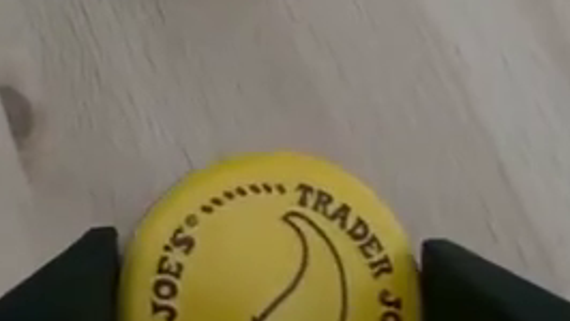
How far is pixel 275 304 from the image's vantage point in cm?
10.5

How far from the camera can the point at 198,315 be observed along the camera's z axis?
0.103 meters

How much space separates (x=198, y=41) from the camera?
11.13 inches

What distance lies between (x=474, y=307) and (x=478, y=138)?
8.55 inches

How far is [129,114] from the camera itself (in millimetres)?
268

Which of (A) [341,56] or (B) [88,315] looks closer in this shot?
(B) [88,315]

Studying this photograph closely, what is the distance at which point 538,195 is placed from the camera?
29.6cm

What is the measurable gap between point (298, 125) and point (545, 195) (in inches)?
4.16

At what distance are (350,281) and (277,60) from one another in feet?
0.624

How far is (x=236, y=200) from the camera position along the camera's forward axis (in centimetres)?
10.9

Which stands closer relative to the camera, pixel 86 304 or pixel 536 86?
pixel 86 304

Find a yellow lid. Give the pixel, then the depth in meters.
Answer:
[268, 319], 0.105 meters

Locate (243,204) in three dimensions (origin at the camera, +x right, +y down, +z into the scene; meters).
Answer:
(-0.007, 0.007, 0.109)

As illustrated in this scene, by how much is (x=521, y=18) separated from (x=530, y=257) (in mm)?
107

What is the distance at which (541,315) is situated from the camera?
0.267ft

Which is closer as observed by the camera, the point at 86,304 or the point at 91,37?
the point at 86,304

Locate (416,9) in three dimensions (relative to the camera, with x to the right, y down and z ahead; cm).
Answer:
(5.6, -6.6, 30.9)

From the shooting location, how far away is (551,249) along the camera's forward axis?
0.291 metres
